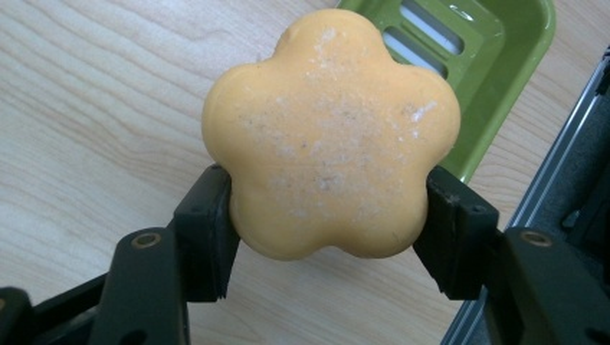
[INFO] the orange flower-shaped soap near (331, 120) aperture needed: 6 cm
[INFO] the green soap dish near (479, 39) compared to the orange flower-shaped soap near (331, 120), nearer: the orange flower-shaped soap
